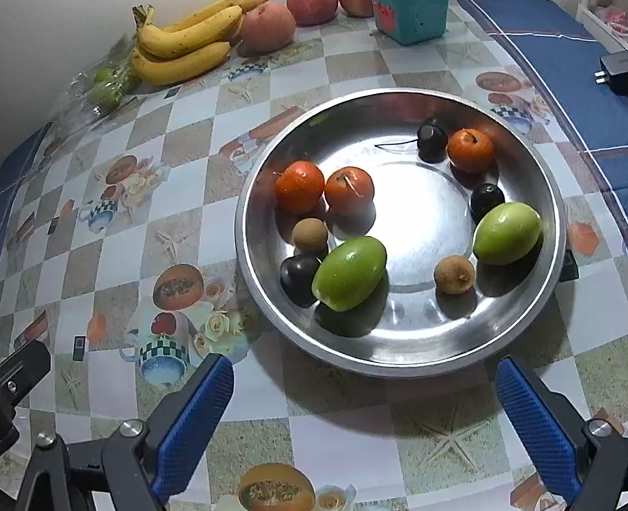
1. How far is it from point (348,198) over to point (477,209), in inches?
3.8 inches
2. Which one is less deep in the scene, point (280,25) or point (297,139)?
point (297,139)
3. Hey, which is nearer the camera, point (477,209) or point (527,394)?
point (527,394)
